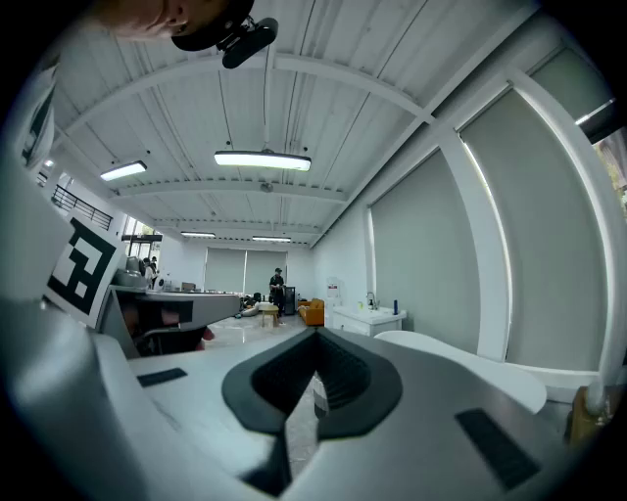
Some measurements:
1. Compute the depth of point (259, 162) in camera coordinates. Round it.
5 ft
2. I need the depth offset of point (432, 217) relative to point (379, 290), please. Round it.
-3 ft
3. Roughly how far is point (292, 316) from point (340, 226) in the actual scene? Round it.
12 ft
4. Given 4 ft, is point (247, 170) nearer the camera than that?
no
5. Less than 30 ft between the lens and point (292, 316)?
yes
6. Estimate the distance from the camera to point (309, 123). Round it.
5 ft
